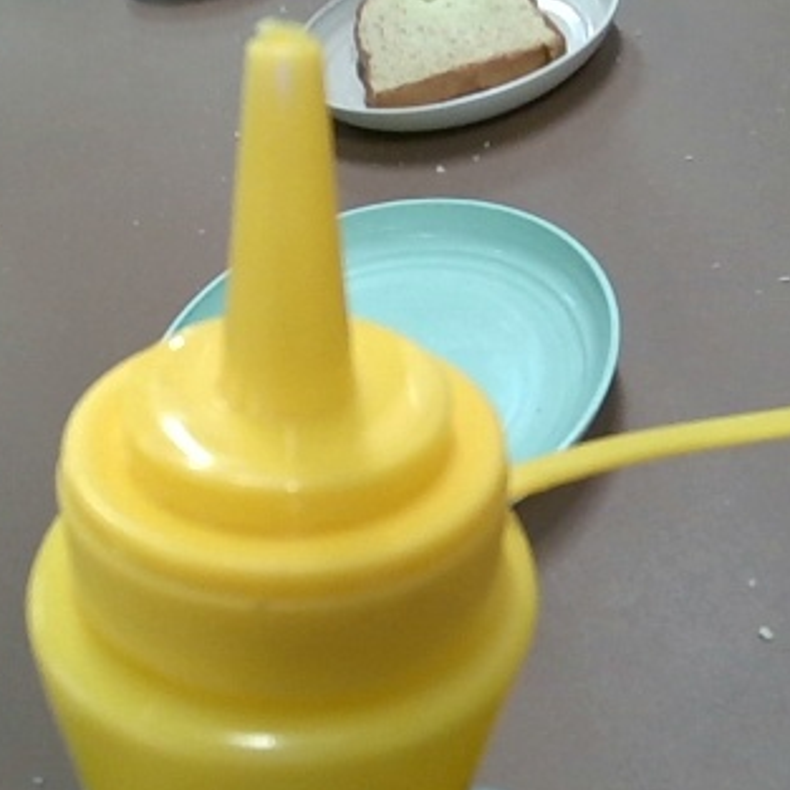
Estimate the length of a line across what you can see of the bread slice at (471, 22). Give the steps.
True span ~ 10.9 cm
Edge pixels: (355, 56), (535, 4)
Apparent span = sqrt((535 - 355)**2 + (56 - 4)**2) = 187 px
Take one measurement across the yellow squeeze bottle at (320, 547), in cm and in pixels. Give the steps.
True span ~ 4.8 cm
Edge pixels: (63, 443), (530, 633)
Apparent span = sqrt((530 - 63)**2 + (633 - 443)**2) = 504 px
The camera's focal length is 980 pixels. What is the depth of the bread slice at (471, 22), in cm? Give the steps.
Distance = focal length * true span / apparent span = 980 * 10.9 / 187 = 57.1 cm
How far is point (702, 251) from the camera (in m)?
0.424
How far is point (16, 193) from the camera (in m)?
0.624
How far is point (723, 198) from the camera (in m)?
0.444
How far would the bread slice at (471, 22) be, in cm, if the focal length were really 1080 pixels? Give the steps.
Distance = focal length * true span / apparent span = 1080 * 10.9 / 187 = 63.0 cm
